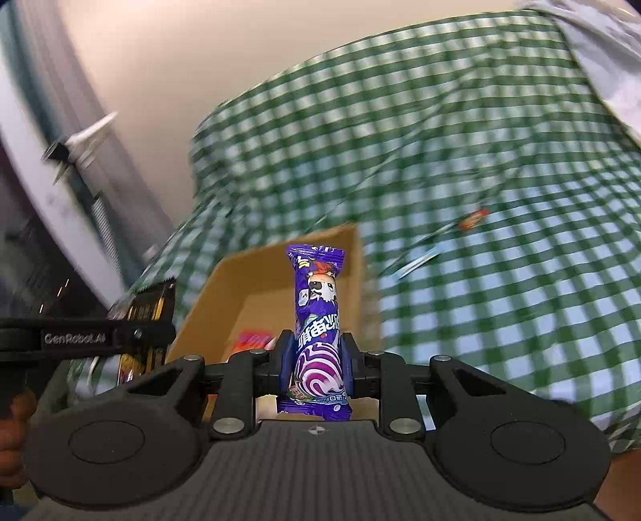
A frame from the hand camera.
Q1. Any box in view? Reply YES or NO.
A1. YES

Q2. At which pixel can you see a purple candy wrapper, and how far away, in mm?
A2. (x=319, y=321), 129 mm

